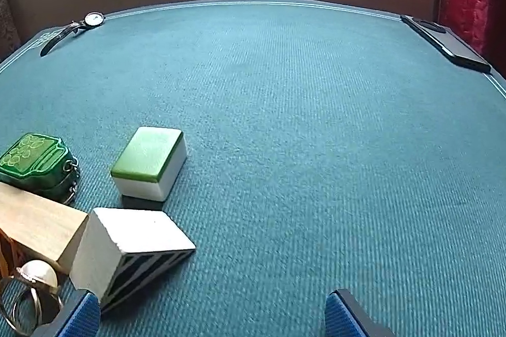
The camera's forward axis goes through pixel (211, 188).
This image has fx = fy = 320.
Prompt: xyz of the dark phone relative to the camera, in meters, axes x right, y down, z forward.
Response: (0.308, -0.216, 0.290)

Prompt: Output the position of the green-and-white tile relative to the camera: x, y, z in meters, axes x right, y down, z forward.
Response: (-0.032, -0.022, 0.158)

